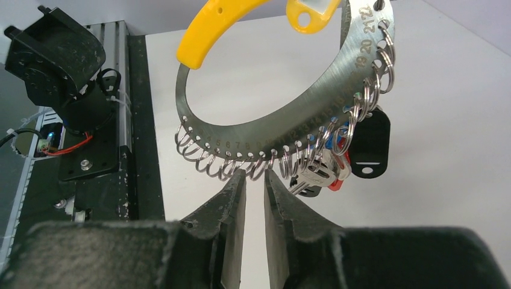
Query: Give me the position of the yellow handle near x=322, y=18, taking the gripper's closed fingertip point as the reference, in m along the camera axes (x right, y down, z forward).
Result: (0.031, -0.074, -0.034)
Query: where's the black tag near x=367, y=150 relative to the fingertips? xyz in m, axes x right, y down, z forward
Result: (0.061, -0.014, -0.010)
